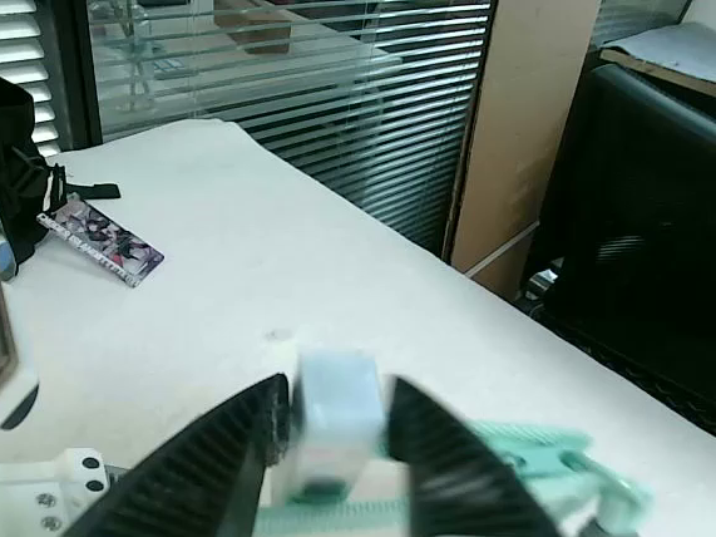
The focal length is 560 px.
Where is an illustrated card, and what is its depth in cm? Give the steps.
Pixel: (103, 237)
Edges: (59, 208), (149, 272)
Apparent size = sqrt((149 - 59)^2 + (272 - 208)^2) = 110 px
True size: about 9.4 cm
Depth = focal length * true size / apparent size = 560 * 9.4 / 110 = 47.9 cm
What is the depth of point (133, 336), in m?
0.437
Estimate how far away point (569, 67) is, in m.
1.133
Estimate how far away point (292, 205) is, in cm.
60.4
